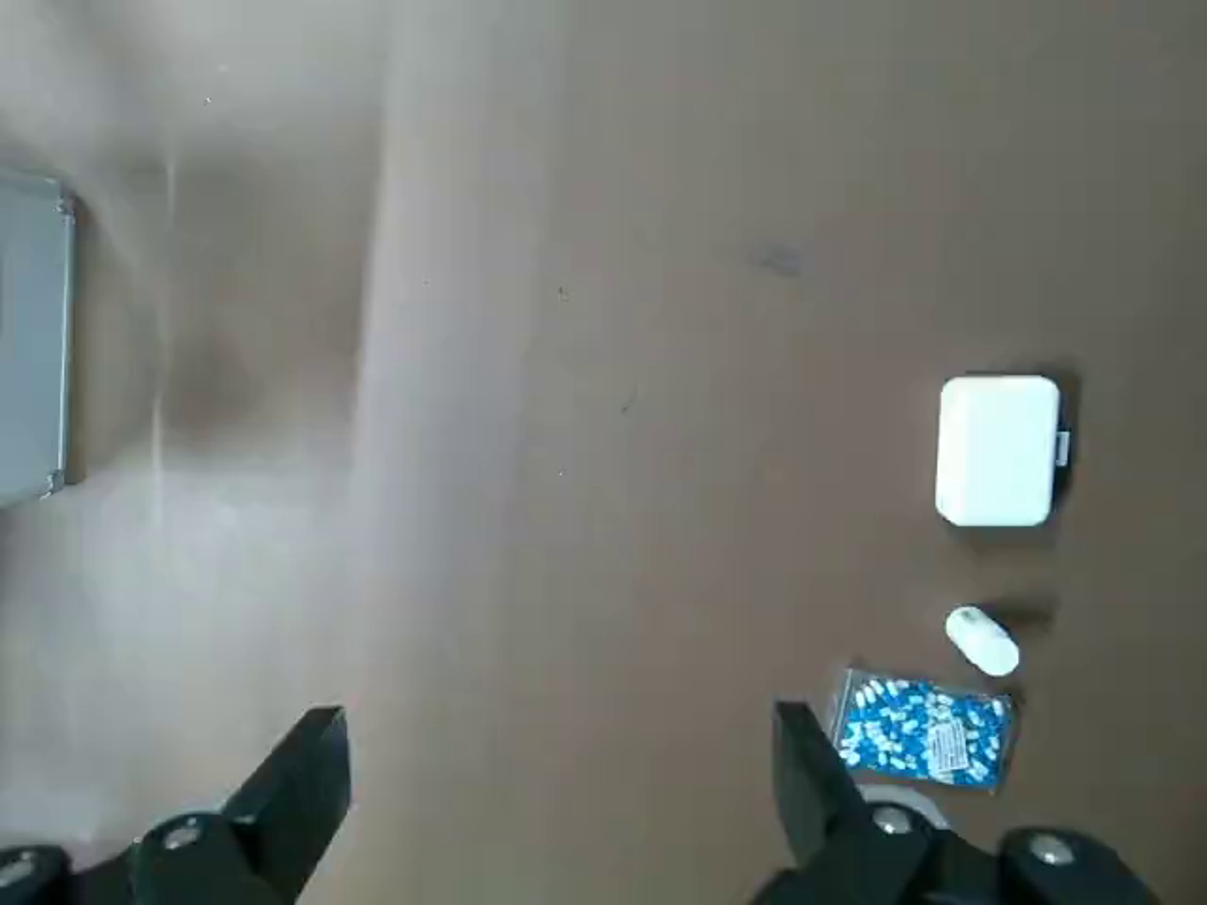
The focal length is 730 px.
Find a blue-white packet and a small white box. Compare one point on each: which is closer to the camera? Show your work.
Blue-white packet: at (925, 730), depth ≈ 57.9 cm
Small white box: at (996, 449), depth ≈ 51.7 cm
Comparison: 51.7 < 57.9
Closer: small white box
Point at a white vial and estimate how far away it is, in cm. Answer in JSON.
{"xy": [981, 640], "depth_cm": 53.2}
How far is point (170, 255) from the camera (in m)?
0.56
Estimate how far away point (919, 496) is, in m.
0.56
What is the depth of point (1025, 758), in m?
0.59
